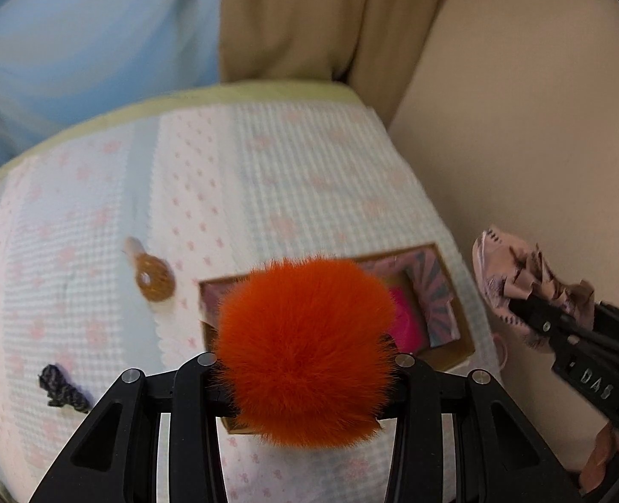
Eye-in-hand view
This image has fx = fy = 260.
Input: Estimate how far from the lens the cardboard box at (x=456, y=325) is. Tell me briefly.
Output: Roughly 11.8 in from the viewpoint.
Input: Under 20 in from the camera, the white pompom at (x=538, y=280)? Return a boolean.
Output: I don't see a white pompom.
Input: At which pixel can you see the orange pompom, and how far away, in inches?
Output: (x=307, y=351), 2.8 in
